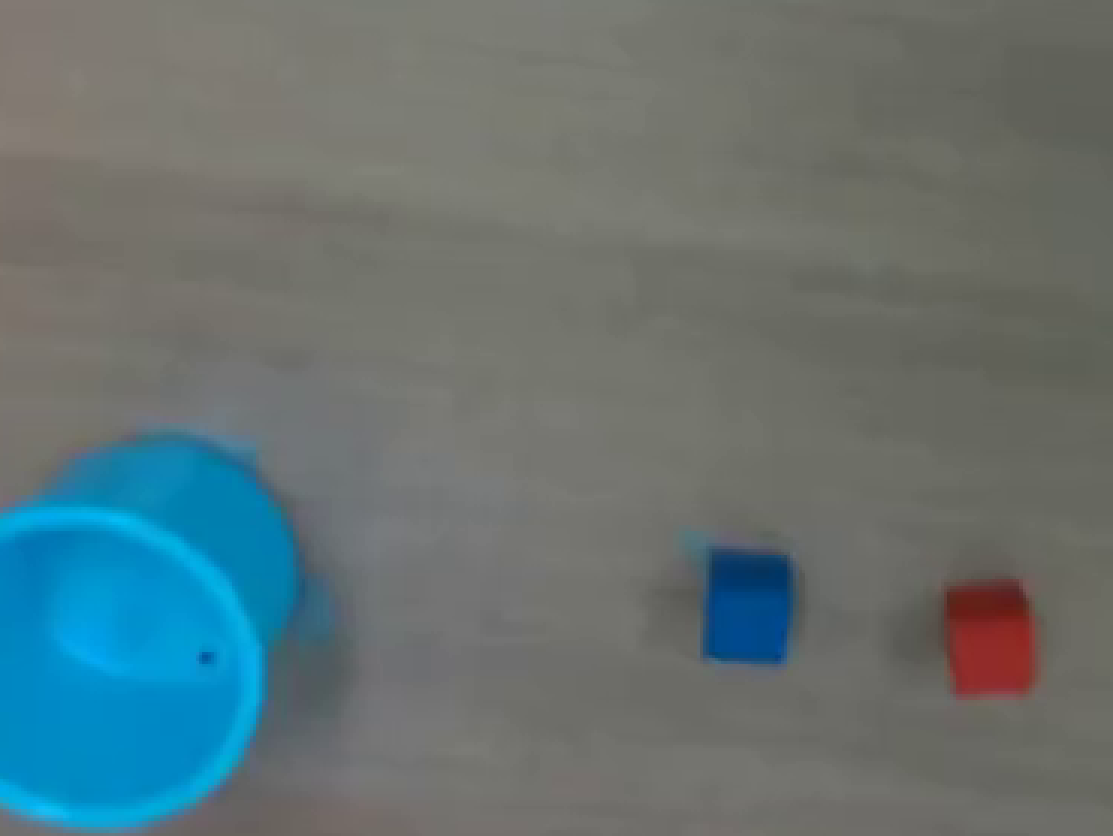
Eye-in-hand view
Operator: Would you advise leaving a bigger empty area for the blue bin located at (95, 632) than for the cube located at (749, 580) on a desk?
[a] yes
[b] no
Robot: [a]
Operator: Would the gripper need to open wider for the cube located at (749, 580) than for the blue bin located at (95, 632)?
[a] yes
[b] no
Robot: [b]
